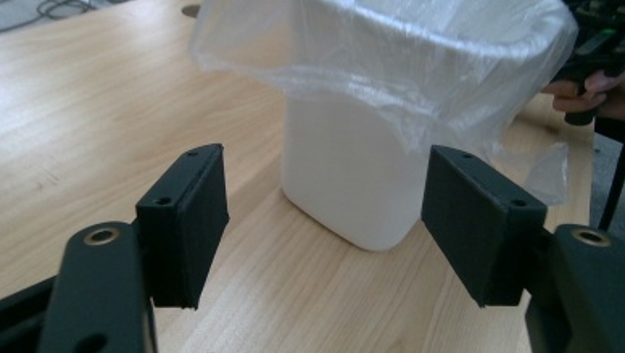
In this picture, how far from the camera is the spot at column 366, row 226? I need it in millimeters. 228 mm from the camera.
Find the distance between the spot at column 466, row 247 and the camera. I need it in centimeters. 8.8 cm from the camera.
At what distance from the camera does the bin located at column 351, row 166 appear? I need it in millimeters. The depth is 205 mm.
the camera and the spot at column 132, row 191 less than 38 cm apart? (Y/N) Y
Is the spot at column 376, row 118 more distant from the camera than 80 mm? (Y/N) Y
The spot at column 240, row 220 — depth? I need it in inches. 9.9 in from the camera.
